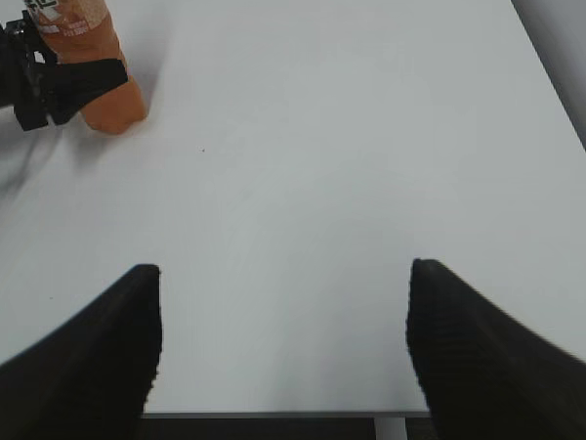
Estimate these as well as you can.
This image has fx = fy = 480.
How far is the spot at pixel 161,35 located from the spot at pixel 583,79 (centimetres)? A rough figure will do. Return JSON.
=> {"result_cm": 48}
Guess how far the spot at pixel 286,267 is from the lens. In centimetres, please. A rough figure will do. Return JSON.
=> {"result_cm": 40}
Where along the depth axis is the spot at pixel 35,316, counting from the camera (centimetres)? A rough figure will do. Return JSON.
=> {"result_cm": 38}
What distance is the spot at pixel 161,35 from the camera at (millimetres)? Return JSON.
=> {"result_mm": 582}
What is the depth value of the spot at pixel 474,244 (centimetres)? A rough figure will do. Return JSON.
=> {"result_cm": 40}
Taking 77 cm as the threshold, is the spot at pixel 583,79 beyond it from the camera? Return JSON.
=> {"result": false}
